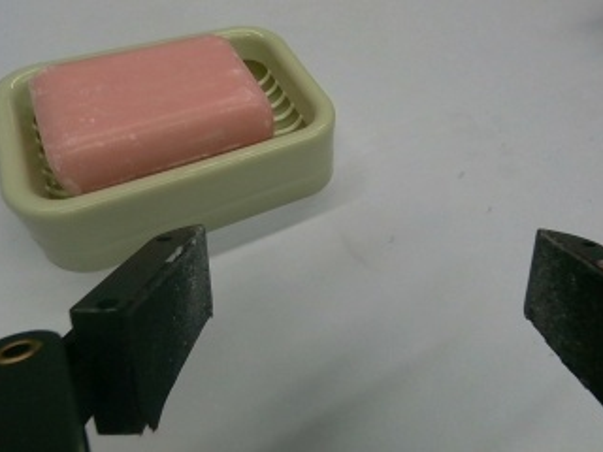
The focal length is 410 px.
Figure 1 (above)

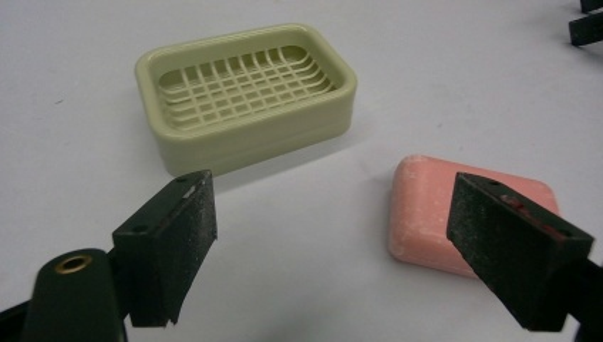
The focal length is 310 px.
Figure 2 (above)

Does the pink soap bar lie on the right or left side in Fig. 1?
Left
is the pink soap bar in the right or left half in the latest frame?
Right
